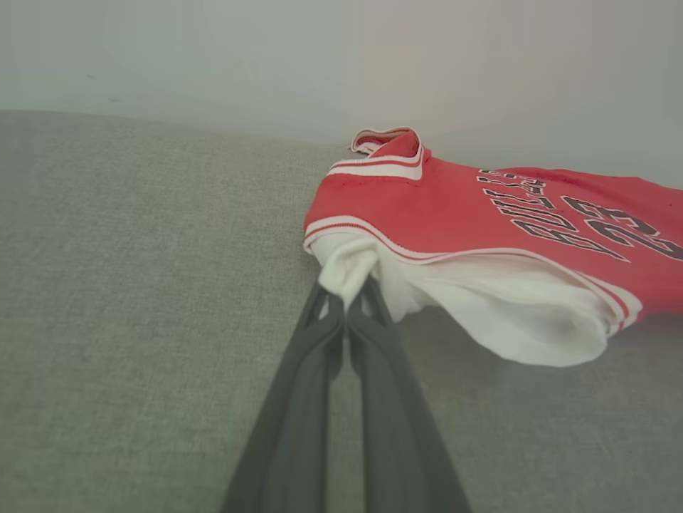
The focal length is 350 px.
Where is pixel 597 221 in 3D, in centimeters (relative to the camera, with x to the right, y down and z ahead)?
(21.7, -3.0, 28.0)

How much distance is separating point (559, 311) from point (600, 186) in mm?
288

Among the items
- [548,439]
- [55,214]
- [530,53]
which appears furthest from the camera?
[530,53]

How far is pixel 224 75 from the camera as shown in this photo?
45.2 centimetres

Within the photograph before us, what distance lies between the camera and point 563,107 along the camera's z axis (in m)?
0.456

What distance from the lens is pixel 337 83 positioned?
1.473 feet

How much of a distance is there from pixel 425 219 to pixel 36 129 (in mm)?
300

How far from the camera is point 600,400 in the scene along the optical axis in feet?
0.568

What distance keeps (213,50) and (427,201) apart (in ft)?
1.170

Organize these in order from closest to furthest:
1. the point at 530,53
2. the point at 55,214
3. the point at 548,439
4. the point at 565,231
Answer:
the point at 548,439 → the point at 55,214 → the point at 565,231 → the point at 530,53

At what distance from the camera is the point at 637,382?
0.599 ft

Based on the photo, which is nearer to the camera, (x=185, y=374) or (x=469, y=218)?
(x=185, y=374)

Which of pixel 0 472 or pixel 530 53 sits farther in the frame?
pixel 530 53

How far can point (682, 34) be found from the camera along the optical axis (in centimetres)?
37.7

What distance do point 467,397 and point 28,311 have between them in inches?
8.15

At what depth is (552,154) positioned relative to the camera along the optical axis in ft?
1.672

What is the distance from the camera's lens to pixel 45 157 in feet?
0.796

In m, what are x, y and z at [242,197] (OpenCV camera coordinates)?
(-0.067, -0.041, 0.241)

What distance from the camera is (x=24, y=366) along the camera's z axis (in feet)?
0.485

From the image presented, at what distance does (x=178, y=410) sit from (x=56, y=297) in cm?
8.5

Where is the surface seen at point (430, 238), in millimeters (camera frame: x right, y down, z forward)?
(53, -11, 206)

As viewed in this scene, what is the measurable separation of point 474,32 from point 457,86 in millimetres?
65
